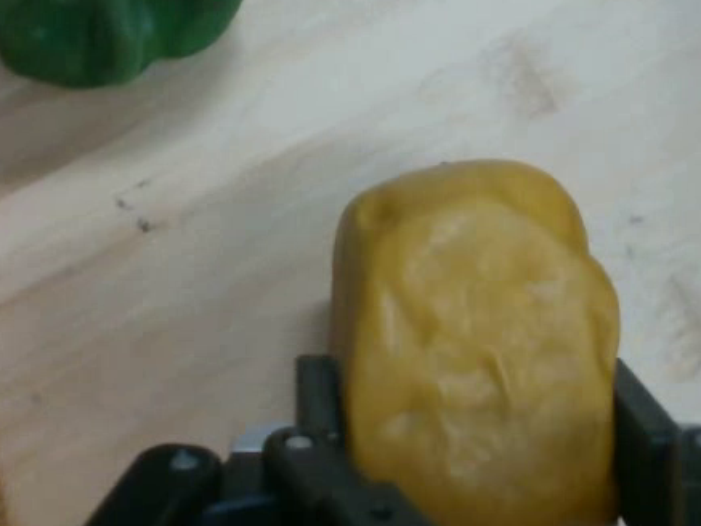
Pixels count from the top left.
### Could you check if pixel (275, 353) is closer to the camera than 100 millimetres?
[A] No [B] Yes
[A]

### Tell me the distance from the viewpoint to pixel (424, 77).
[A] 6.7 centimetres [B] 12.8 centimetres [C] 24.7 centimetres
[C]

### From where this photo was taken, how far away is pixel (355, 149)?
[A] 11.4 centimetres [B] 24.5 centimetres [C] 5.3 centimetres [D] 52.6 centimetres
[B]

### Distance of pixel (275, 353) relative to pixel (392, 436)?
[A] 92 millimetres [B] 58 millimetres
[A]

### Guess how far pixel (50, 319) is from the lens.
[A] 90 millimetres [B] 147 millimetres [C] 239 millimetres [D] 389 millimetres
[C]

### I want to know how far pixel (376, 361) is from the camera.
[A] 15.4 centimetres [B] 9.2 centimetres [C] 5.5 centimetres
[A]

